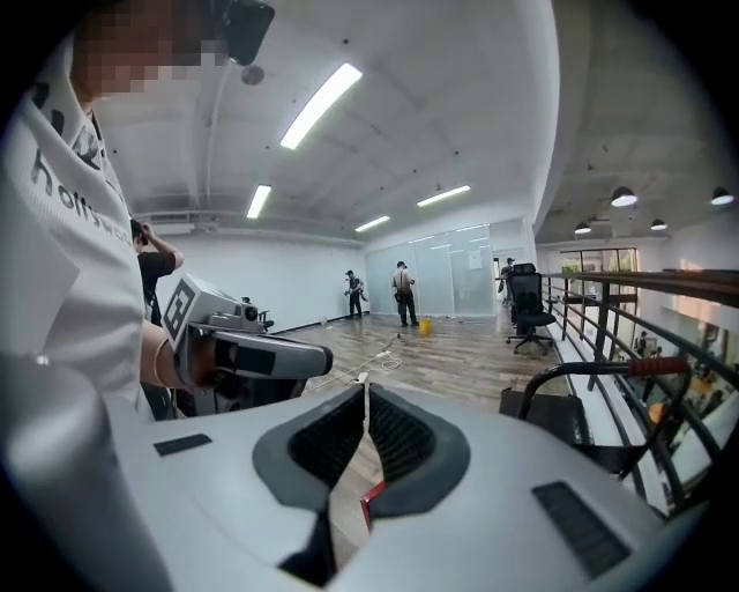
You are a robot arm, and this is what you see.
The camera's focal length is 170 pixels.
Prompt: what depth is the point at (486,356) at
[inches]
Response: 77.2 inches

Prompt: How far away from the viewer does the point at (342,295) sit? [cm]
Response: 606.2 centimeters

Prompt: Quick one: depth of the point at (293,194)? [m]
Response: 3.943 meters

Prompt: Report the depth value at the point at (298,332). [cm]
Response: 467.1 centimeters

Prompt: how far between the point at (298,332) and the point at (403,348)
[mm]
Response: 3172 millimeters

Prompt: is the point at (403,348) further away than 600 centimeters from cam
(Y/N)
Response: N

